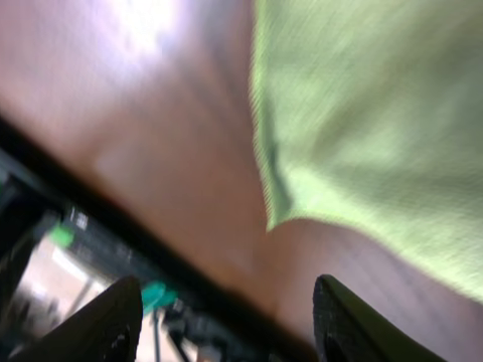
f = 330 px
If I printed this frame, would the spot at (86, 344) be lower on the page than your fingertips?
yes
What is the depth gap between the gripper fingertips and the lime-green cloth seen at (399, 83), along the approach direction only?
~2.5 in
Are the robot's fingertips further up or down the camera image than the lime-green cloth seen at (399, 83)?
down
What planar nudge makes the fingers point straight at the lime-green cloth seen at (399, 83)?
right 2.8 in, up 2.0 in
